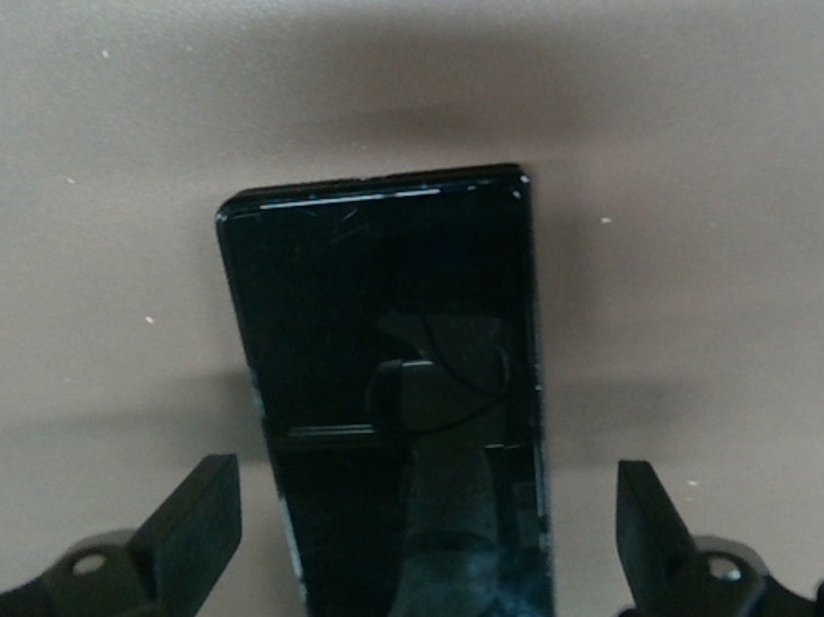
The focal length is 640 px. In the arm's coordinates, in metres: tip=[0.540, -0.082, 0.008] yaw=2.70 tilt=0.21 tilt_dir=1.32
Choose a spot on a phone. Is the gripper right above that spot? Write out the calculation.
Phone: pixel (382, 289)
Going straight down, the gripper lands at: (434, 475)
Offset right in the image ≈ -0.010 m
Offset up in the image ≈ 0.054 m
Image right, in the arm's axes = (cos(yaw), sin(yaw)) = (cos(2.70), sin(2.70)) = (-0.904, 0.427)
Image up, in the arm's axes = (-sin(yaw), cos(yaw)) = (-0.427, -0.904)
Move = offset right × image right + offset up × image up = -0.010 × (-0.904, 0.427) + 0.054 × (-0.427, -0.904) = (-0.014, -0.053) m
Goal = tip + move = (0.540, -0.082) + (-0.014, -0.053) = (0.526, -0.135) m
Distance to move = √((-0.014)² + (-0.053)²) = 0.055 m
Lined up (within 0.02 m)? 0.055 ≥ 0.02, so no
